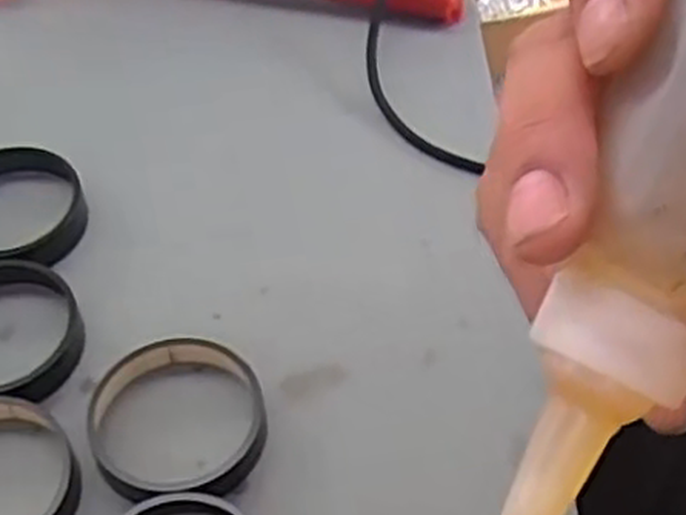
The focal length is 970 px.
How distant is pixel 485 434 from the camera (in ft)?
1.26

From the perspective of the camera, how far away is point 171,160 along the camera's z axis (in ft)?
1.71

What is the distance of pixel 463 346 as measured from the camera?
41.4 cm

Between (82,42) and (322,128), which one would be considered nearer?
(322,128)

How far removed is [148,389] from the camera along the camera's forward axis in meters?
0.41

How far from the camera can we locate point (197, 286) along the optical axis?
0.45m

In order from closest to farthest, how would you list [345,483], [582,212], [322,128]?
[582,212], [345,483], [322,128]

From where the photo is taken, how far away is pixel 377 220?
1.517 ft

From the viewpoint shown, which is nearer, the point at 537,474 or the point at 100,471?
the point at 537,474

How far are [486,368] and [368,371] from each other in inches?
1.95

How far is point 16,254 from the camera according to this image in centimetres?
43.5

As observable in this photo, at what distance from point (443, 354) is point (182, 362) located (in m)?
0.11

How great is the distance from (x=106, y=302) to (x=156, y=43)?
19.3 cm

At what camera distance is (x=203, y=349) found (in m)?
0.41

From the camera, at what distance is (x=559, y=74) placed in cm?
17.4

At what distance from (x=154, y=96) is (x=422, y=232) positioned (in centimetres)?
19.7

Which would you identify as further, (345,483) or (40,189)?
(40,189)

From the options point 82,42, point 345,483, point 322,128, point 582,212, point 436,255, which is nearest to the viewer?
point 582,212

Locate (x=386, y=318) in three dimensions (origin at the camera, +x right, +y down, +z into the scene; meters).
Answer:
(0.019, 0.027, 0.425)

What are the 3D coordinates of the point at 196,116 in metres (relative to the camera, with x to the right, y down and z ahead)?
(-0.083, -0.080, 0.543)

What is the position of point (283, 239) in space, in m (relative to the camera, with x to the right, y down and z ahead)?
(-0.028, -0.009, 0.456)

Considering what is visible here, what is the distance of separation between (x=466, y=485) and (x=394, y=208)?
14.7 cm

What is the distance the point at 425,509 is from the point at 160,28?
34.2 centimetres
